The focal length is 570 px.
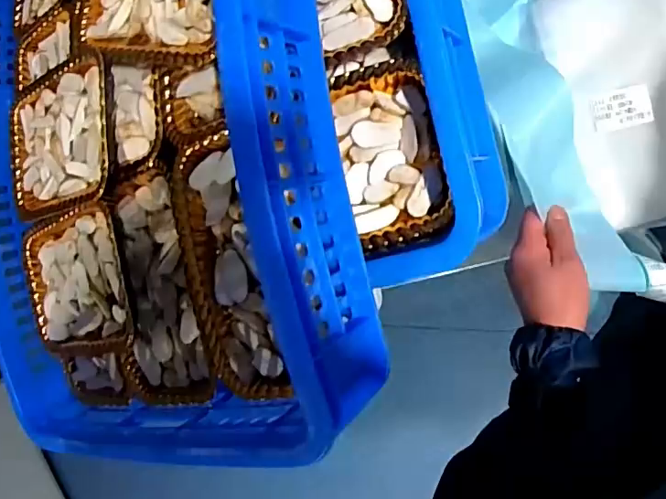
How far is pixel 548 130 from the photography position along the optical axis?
424 millimetres

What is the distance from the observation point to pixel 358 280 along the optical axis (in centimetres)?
36.9

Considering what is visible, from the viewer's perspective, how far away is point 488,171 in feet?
1.32

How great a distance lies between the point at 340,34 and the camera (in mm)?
381

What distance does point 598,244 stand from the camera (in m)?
0.43

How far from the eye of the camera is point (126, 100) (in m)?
0.45

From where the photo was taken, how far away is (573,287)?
400 millimetres

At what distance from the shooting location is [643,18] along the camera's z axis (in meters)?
0.46
